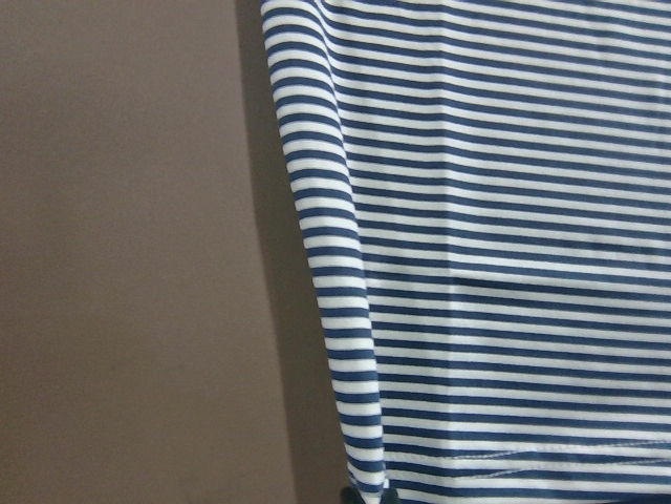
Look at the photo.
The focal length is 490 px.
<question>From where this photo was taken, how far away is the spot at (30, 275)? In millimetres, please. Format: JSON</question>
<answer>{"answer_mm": 175}</answer>
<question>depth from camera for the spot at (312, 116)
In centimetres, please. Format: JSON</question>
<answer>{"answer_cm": 16.3}</answer>
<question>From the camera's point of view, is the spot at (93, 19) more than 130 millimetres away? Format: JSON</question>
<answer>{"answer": true}</answer>
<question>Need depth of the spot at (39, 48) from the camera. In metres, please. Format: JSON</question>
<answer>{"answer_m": 0.182}</answer>
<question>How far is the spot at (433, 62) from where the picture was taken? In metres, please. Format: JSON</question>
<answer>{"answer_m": 0.195}</answer>
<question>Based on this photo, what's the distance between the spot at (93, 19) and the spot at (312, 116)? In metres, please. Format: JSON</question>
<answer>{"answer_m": 0.098}</answer>
